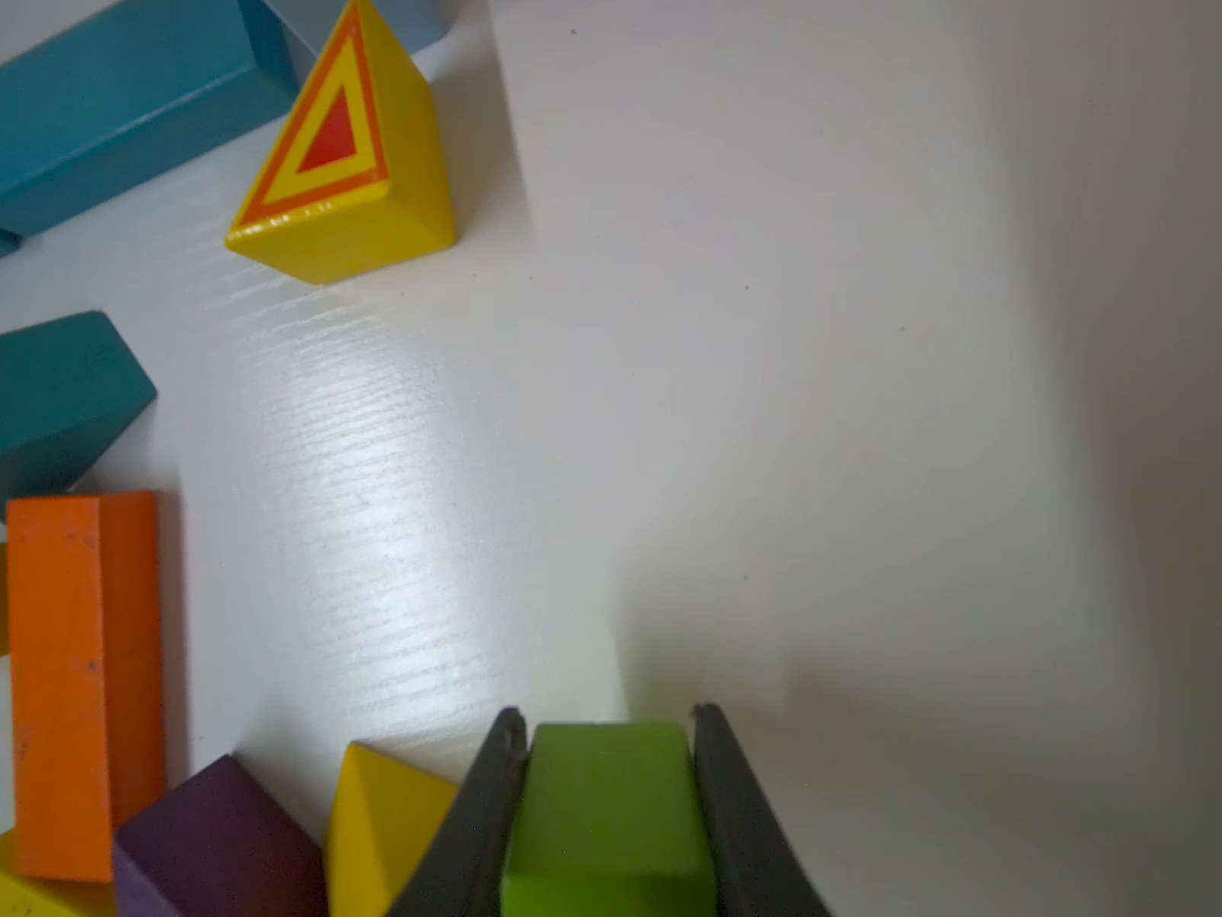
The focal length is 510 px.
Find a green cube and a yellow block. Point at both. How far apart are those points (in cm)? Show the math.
Green cube: pixel (609, 842), depth ≈ 7.0 cm
Yellow block: pixel (344, 208), depth ≈ 10.1 cm
Difference in the image plane ≈ 10.8 cm
Depth difference = 10.1 - 7.0 = 3.1 cm
Straight-line distance = √(difference in the image plane² + depth difference²) = √(10.8² + 3.1²) = 11.2 cm
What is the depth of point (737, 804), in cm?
7.2
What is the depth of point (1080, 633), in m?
0.111
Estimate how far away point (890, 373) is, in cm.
11.5
